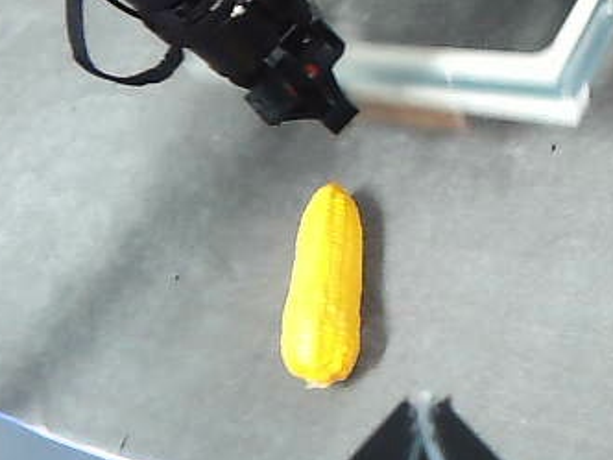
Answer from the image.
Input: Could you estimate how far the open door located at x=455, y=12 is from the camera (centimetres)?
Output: about 60.4 centimetres
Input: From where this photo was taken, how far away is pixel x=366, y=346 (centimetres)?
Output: about 50.5 centimetres
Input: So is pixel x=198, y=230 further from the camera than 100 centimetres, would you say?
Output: no
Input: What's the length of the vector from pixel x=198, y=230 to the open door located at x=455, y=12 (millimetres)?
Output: about 245 millimetres
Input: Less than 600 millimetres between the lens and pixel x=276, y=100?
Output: yes
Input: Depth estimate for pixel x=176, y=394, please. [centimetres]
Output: about 55.6 centimetres
